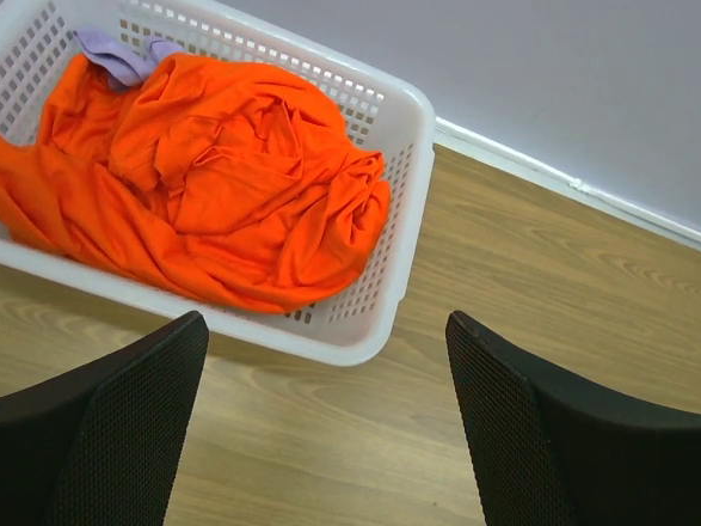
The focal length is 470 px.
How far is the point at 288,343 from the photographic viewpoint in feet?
1.045

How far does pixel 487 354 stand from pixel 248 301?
0.977 ft

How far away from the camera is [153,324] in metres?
0.397

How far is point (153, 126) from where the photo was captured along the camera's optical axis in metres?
0.367

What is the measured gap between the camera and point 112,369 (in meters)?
0.096

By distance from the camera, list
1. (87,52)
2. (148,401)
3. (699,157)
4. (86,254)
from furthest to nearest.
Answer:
(699,157) → (87,52) → (86,254) → (148,401)

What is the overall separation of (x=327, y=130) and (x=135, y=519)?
0.357 m

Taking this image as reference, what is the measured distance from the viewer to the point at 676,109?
1.545 feet

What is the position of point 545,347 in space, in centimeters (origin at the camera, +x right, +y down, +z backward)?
(20.6, 8.9, -49.7)

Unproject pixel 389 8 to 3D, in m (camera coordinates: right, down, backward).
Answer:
(0.038, -0.244, -0.448)

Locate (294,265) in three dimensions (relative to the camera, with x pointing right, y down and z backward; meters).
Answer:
(-0.047, 0.002, -0.387)

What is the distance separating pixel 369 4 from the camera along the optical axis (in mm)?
448

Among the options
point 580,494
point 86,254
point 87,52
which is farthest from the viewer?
point 87,52

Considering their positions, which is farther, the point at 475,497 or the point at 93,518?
the point at 475,497

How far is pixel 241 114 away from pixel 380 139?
141mm

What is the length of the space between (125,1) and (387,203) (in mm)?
284

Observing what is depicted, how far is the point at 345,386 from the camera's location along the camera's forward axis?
0.425m

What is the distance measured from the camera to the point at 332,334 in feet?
1.286

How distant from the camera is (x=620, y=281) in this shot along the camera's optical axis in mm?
555

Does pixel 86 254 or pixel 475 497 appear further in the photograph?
pixel 475 497

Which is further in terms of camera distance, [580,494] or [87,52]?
[87,52]

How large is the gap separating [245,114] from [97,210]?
13.9 cm

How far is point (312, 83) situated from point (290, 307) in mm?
207
